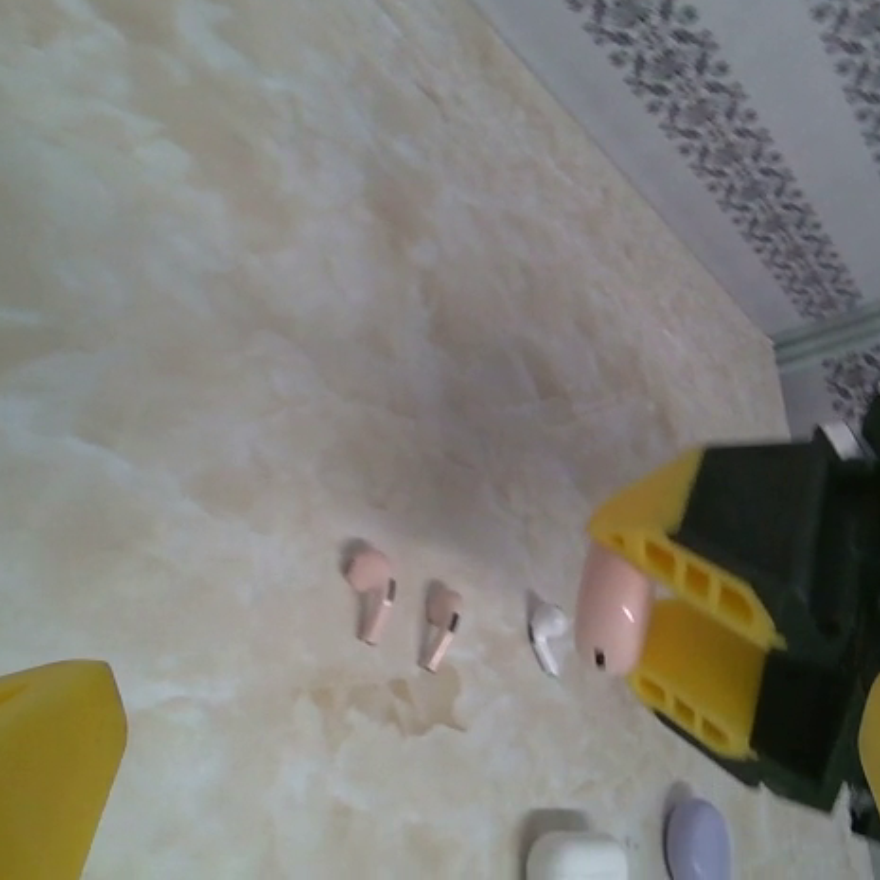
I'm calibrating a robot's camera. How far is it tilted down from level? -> About 38 degrees
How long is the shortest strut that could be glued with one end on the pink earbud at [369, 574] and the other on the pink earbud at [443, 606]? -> About 20 millimeters
